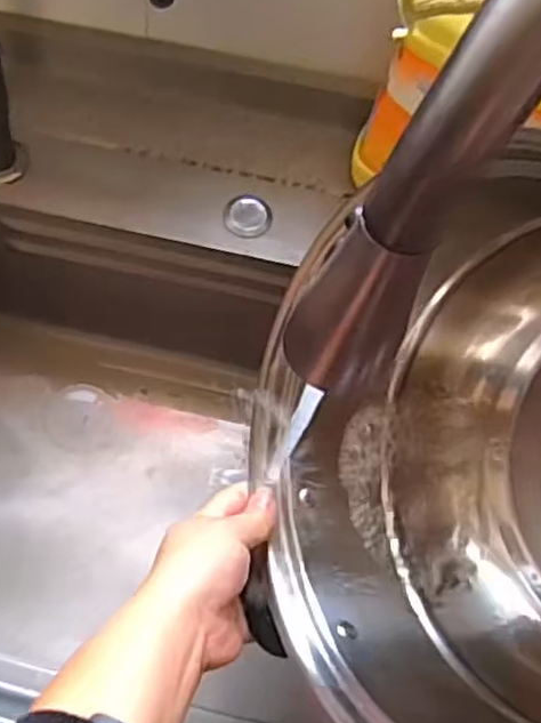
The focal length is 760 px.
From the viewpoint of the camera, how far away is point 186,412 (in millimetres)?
734

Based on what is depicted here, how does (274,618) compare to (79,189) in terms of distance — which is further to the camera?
(79,189)

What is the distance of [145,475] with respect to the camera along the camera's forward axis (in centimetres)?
70.0

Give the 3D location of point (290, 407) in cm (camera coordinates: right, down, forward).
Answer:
(1.0, 2.9, 49.2)

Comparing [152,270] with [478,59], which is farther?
[152,270]

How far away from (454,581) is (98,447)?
34.4 cm

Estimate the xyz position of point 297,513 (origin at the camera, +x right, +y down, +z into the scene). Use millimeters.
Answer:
(14, 95, 484)

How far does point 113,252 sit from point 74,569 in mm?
286

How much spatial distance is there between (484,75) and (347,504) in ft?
1.089

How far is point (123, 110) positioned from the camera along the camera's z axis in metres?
0.619

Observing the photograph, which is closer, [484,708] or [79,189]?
[484,708]

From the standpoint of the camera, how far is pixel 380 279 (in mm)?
283

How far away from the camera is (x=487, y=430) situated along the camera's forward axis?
53.8 centimetres

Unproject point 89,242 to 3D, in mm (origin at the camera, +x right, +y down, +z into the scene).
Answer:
(-149, -98, 605)

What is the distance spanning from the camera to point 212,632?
40.2 centimetres

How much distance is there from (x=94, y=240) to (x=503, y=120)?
17.16 inches

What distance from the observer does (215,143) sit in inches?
24.28

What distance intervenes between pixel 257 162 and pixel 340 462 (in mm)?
255

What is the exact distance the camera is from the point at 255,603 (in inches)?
18.29

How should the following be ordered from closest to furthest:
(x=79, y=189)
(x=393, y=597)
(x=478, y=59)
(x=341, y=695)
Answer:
(x=478, y=59)
(x=341, y=695)
(x=393, y=597)
(x=79, y=189)

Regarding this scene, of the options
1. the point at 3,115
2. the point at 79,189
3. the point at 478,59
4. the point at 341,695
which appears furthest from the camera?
the point at 79,189

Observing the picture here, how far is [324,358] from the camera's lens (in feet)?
1.070

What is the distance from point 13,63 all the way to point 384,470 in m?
0.437
